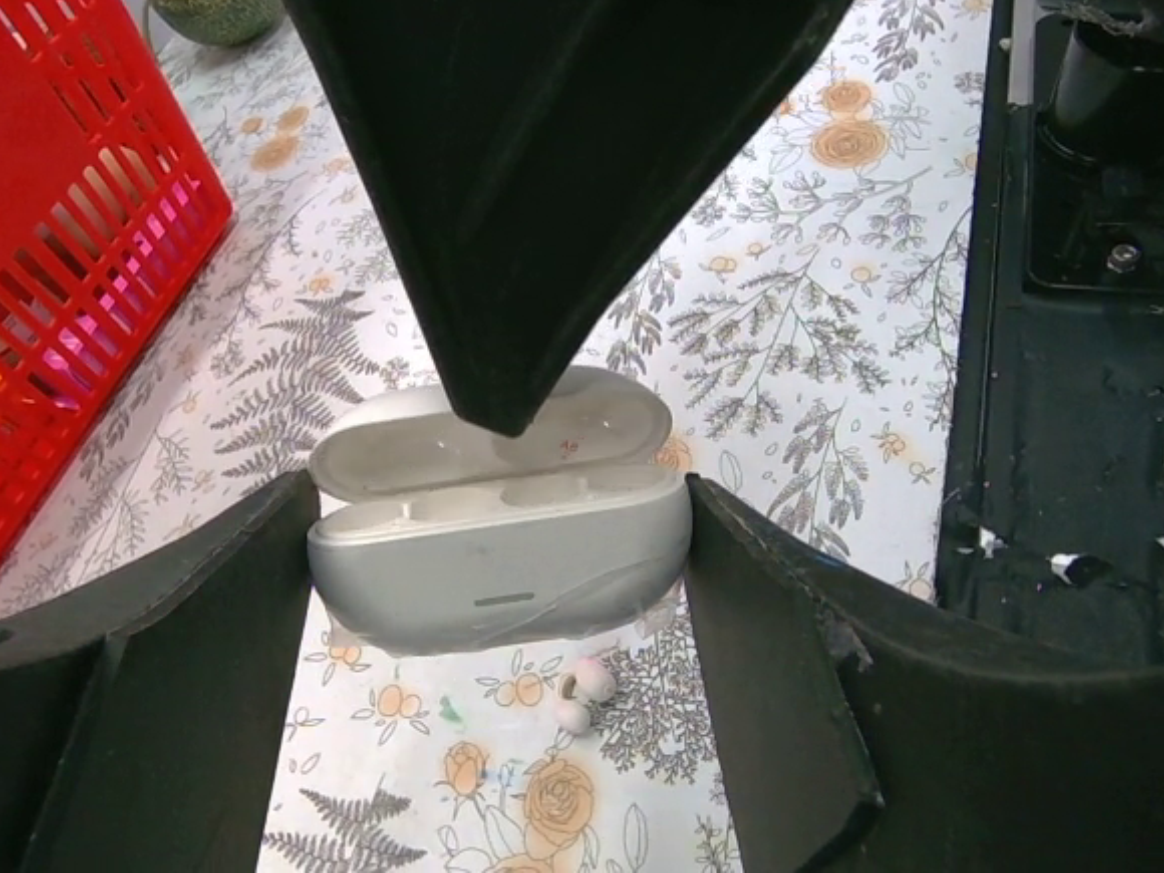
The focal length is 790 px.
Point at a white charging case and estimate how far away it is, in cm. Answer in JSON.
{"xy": [476, 540], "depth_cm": 12.7}
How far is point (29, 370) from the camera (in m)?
0.429
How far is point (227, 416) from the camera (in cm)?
45.5
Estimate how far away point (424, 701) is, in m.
0.328
